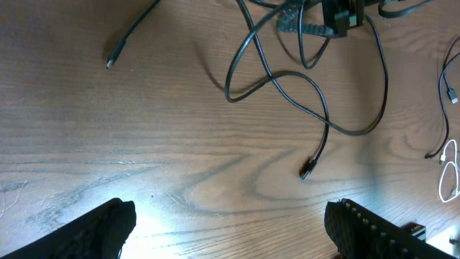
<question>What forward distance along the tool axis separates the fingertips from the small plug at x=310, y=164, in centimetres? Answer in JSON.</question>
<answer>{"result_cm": 22.9}</answer>
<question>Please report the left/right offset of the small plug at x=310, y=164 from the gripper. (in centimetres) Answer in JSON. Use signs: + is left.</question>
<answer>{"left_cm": -12.2}</answer>
